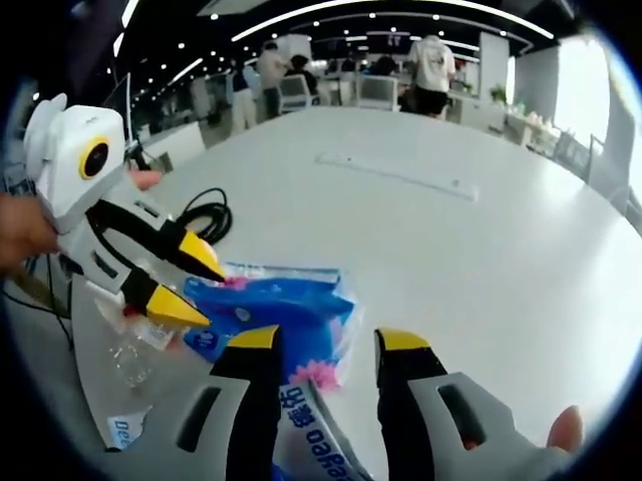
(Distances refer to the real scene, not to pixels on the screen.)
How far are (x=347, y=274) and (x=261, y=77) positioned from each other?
358.3cm

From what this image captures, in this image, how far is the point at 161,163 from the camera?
1472 millimetres

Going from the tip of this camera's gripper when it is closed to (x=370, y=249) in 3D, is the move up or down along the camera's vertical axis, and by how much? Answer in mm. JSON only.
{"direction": "up", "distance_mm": 42}

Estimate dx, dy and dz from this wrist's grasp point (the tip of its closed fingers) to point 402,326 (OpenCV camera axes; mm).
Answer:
(51, 17, 24)

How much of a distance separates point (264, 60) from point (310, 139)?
313.8 cm

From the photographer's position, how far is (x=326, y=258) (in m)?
0.21

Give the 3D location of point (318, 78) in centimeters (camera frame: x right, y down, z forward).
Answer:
(-10.8, -257.7, 278.5)

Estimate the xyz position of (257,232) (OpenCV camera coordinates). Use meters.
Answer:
(-0.083, -0.004, 0.251)

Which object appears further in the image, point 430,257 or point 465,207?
point 465,207

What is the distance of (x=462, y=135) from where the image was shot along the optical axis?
0.52 m

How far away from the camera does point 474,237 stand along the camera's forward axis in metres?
0.21

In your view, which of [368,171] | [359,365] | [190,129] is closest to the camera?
[359,365]

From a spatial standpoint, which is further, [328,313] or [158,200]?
[158,200]

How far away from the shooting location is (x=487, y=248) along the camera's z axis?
19.6 cm

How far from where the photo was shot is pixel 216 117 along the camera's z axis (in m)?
3.98

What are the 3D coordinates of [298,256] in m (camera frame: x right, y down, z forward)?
(-0.028, 0.020, 0.219)

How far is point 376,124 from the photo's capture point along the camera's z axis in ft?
1.92

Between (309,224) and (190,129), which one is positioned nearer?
(309,224)

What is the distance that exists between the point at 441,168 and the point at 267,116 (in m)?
3.45

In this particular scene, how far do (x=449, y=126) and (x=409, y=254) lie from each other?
2.218ft

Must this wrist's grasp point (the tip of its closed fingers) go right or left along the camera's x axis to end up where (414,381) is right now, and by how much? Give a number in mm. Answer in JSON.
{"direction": "right", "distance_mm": 21}

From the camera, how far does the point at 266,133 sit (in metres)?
0.61

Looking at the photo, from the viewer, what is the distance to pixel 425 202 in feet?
0.88

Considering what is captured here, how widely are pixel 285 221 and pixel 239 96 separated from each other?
331.6cm

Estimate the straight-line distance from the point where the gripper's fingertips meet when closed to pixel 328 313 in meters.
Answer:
0.01

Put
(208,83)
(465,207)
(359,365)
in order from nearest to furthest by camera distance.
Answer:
(359,365) → (465,207) → (208,83)

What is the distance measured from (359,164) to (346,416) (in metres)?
0.36
